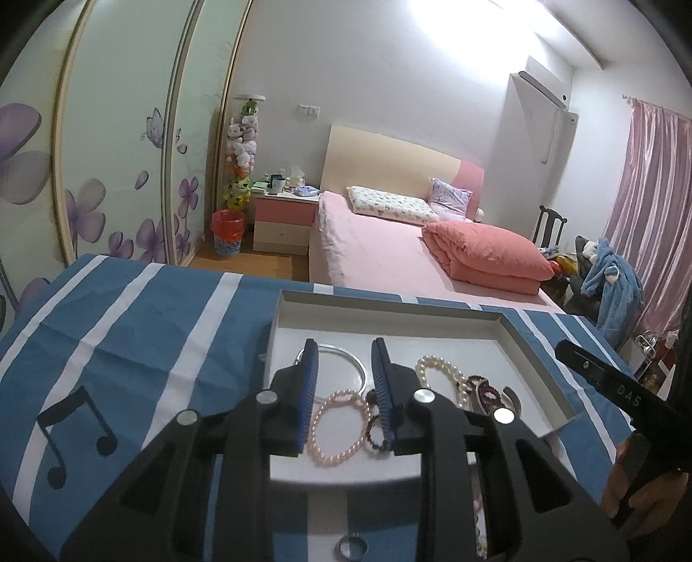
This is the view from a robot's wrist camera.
As for pixel (326, 122) and the shallow white tray located at (388, 307), the farther away is pixel (326, 122).
The distance from the camera to pixel (147, 440) is 0.4 ft.
Pixel (326, 122) and the shallow white tray located at (388, 307) are 6.6 ft apart.
The nightstand located at (283, 215) lies at a distance from the blue-and-white striped cloth located at (129, 327) of about 5.7 ft.
